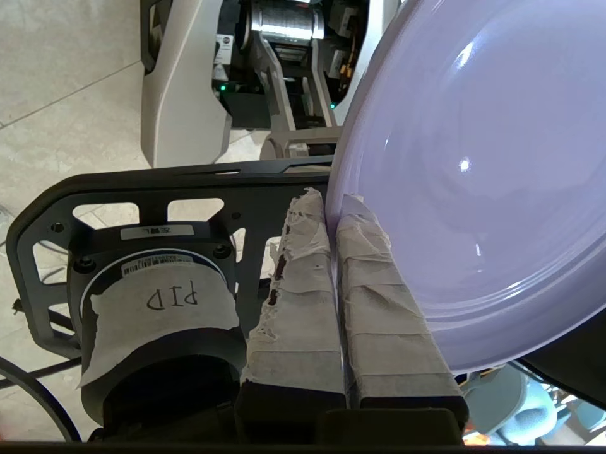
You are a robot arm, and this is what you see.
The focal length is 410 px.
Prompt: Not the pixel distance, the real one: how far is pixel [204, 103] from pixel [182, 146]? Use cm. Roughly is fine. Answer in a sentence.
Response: In the real scene, pixel [204, 103] and pixel [182, 146] are separated by 11 centimeters, point to point.

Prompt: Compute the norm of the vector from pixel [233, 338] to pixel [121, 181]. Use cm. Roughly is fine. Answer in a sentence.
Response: From pixel [233, 338] to pixel [121, 181] it is 11 centimeters.

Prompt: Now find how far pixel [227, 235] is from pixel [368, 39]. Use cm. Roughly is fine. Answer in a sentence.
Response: Going straight from pixel [368, 39] to pixel [227, 235] covers 80 centimeters.

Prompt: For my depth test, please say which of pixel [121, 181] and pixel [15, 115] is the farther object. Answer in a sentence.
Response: Of the pair pixel [121, 181] and pixel [15, 115], the one farther out is pixel [15, 115].

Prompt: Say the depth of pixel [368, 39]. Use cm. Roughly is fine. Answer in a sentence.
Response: Pixel [368, 39] has a depth from the camera of 91 centimeters.

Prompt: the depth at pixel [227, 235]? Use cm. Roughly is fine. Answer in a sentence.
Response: From the viewpoint of this photo, pixel [227, 235] is 27 centimeters away.

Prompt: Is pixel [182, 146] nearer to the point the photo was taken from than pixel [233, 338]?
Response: Nope

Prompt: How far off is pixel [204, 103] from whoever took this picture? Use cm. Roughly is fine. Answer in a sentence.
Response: The distance from the camera to pixel [204, 103] is 86 centimeters.

